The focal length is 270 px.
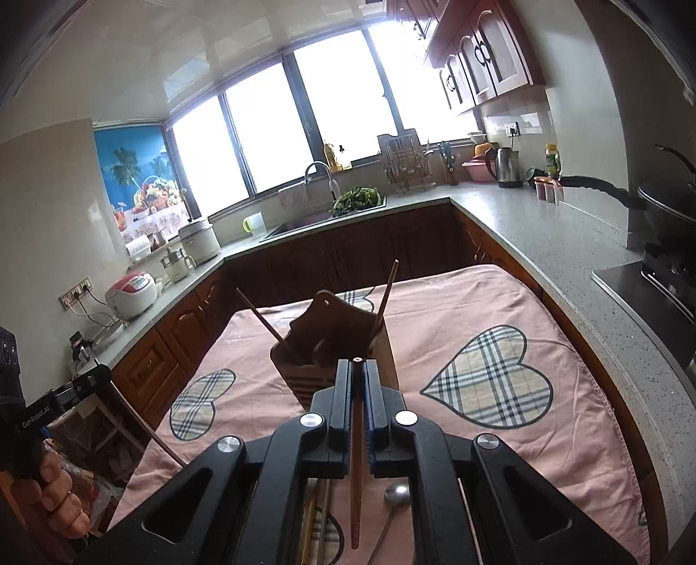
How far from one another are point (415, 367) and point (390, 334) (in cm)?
10.7

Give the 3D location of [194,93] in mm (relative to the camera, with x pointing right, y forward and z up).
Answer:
(-1367, 1483, 1757)

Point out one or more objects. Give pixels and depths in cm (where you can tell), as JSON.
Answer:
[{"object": "brown wooden utensil holder", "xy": [331, 343], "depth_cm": 31.9}, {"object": "pink cloth", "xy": [573, 449]}, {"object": "metal spoon", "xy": [397, 496], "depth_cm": 23.2}, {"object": "reddish-brown chopstick", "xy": [357, 470]}]

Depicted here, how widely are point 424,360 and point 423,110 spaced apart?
6.381 feet

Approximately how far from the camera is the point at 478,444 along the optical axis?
6.1 centimetres

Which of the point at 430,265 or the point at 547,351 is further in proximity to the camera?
the point at 430,265

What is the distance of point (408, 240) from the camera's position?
4.537 ft

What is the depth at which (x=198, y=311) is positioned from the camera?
4.179ft

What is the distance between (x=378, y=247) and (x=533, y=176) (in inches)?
35.96

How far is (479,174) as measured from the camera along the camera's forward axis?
1.339m

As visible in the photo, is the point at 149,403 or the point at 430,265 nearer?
the point at 149,403

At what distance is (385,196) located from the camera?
5.306 ft

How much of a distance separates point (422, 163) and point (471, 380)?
1.486 meters

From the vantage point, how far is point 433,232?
1.329 m

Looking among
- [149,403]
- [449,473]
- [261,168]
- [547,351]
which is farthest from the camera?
[261,168]

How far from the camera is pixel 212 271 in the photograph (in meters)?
1.429

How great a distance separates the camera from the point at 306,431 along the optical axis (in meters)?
0.070

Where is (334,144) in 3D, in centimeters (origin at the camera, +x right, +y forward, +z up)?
(-13.8, 174.7, 113.2)
